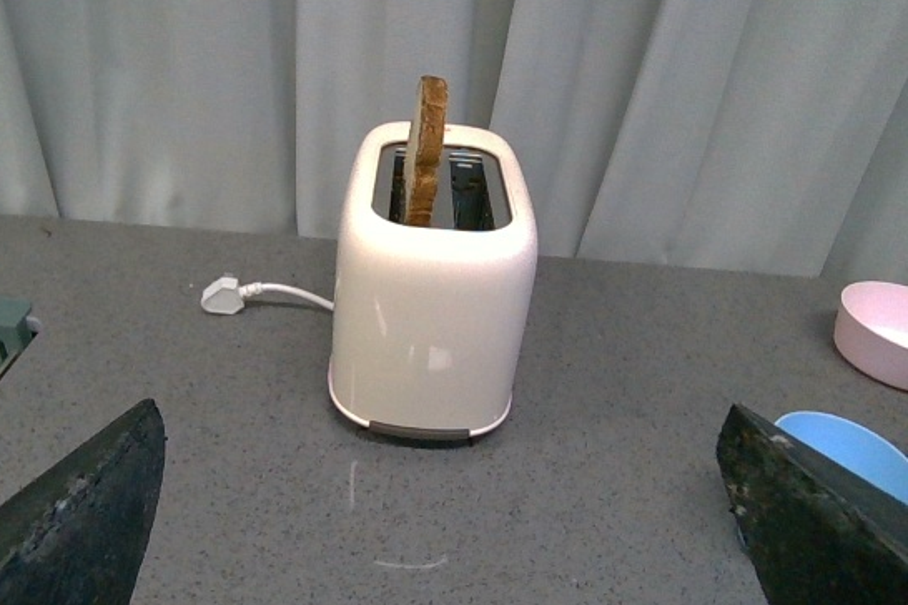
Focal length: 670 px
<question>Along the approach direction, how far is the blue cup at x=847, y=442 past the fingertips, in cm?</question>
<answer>22 cm</answer>
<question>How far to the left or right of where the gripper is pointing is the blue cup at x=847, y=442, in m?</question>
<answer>right 0.28 m</answer>
